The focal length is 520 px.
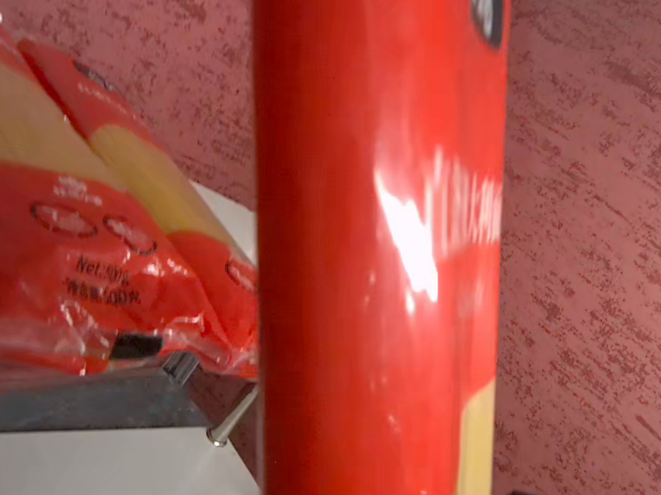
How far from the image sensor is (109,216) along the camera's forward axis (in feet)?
0.71

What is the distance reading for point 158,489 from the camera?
0.57m

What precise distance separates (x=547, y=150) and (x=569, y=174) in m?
0.05

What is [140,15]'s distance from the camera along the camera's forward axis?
1.700ft

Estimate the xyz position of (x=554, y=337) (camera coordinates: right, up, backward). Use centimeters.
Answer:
(32.3, -12.1, -70.9)

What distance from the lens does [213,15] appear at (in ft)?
1.88

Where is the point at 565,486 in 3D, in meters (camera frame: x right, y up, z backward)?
(0.329, -0.313, -0.676)

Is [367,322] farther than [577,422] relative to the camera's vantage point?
No

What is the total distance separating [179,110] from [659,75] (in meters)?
0.64

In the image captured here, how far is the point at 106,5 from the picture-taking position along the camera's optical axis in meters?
0.49

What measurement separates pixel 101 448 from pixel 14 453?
0.282 ft

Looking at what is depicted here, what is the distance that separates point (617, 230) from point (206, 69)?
0.56 m

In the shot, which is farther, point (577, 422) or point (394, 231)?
point (577, 422)

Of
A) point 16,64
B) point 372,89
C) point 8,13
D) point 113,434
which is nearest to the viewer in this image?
point 372,89

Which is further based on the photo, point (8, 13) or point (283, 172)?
point (8, 13)

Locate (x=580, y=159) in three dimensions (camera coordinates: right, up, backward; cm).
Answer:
(36.5, 11.9, -72.8)

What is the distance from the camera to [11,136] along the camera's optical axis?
22.7 cm

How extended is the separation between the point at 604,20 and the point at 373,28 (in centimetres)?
84.5

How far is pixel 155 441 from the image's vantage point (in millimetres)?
633

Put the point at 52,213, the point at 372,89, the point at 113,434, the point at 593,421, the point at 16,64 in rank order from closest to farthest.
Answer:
the point at 372,89
the point at 52,213
the point at 16,64
the point at 113,434
the point at 593,421

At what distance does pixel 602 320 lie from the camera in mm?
687

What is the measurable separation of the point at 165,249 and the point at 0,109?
89 mm

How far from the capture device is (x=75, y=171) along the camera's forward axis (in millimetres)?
230
